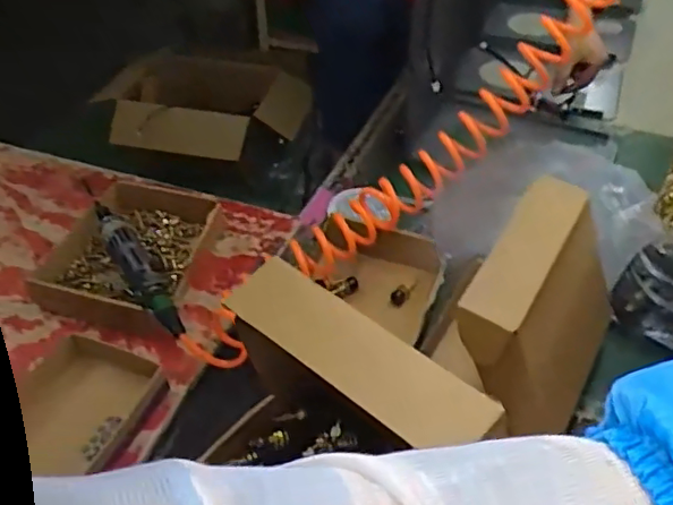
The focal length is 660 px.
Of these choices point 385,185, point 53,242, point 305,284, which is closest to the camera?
point 305,284

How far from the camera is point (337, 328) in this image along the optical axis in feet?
1.712

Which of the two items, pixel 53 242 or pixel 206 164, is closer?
pixel 53 242

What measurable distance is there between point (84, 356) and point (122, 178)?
0.305 meters

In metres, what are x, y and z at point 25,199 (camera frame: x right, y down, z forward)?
(-0.451, -0.076, 0.952)

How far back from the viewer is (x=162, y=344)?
2.544 feet

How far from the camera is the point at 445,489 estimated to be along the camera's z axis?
0.673 feet

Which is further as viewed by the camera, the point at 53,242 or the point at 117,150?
the point at 117,150

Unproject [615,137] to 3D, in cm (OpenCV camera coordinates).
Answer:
(48.3, -19.9, 113.5)

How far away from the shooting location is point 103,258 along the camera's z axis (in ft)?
2.893

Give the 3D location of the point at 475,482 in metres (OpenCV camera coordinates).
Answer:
(0.043, 0.072, 0.206)

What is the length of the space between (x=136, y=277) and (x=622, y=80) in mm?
1050

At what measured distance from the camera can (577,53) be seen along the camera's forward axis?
112.8 cm

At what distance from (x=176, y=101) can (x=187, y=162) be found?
0.225 metres

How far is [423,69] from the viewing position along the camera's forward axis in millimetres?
1335

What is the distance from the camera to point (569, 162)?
31.91 inches

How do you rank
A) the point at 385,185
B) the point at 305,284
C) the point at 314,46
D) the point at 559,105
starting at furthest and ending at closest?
the point at 314,46 → the point at 559,105 → the point at 385,185 → the point at 305,284

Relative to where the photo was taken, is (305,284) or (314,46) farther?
(314,46)

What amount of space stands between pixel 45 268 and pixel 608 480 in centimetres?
76.7

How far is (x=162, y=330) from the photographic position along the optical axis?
768 mm

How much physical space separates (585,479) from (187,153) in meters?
1.904

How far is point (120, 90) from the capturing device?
1968mm

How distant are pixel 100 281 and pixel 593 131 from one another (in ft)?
2.792
